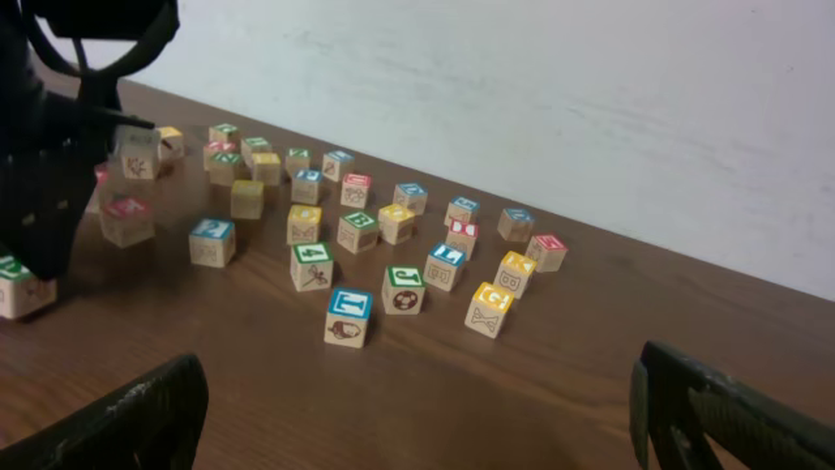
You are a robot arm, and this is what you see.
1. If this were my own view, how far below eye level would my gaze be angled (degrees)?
30°
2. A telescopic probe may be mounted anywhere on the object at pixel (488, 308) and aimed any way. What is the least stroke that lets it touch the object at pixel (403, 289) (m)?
0.040m
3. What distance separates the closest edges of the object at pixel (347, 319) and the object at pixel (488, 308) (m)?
0.088m
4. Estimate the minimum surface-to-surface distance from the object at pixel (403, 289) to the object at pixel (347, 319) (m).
0.027m
